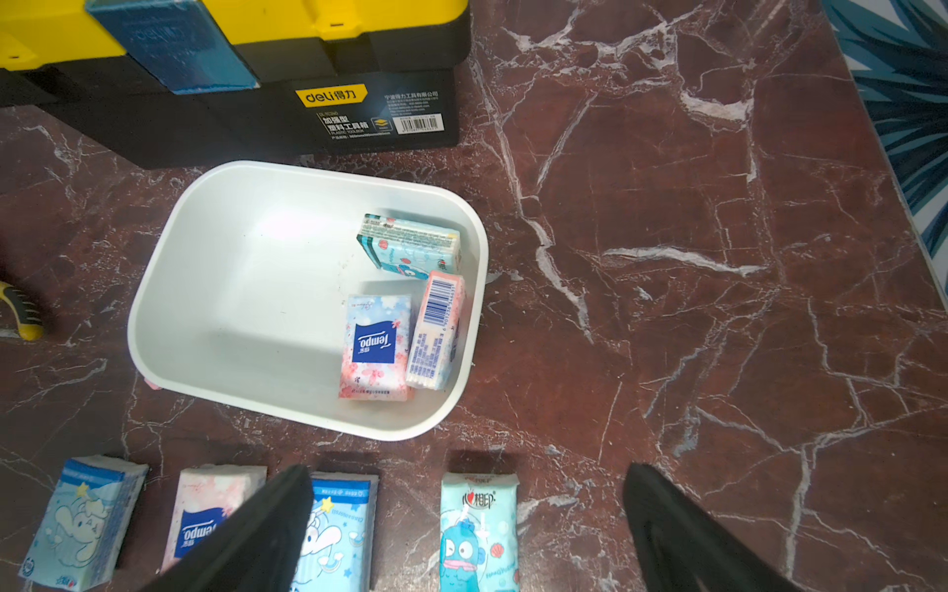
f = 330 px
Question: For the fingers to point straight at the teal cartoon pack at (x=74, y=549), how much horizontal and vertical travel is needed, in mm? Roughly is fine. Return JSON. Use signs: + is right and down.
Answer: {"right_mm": -278, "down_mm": 169}

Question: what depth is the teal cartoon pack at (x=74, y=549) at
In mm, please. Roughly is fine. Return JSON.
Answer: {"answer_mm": 234}

